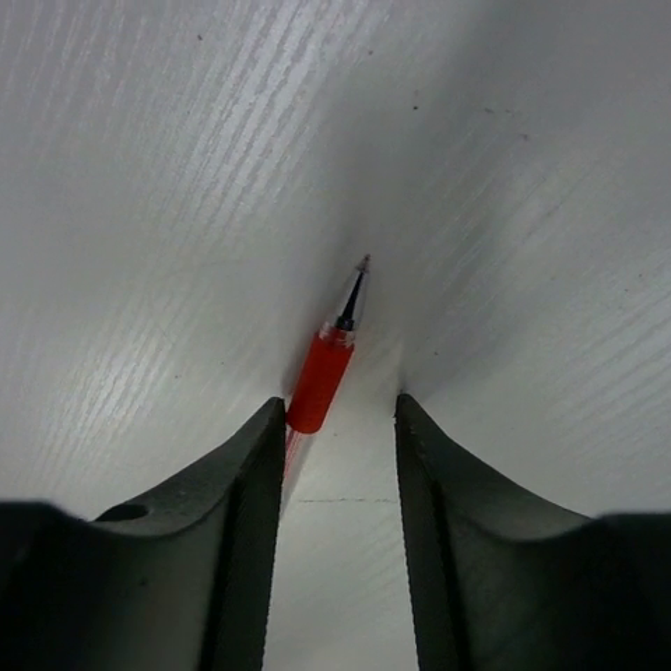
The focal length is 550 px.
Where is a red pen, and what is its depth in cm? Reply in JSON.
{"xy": [330, 350], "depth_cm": 13.8}
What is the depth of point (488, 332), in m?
0.135
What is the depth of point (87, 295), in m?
0.145
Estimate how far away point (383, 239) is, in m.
0.125
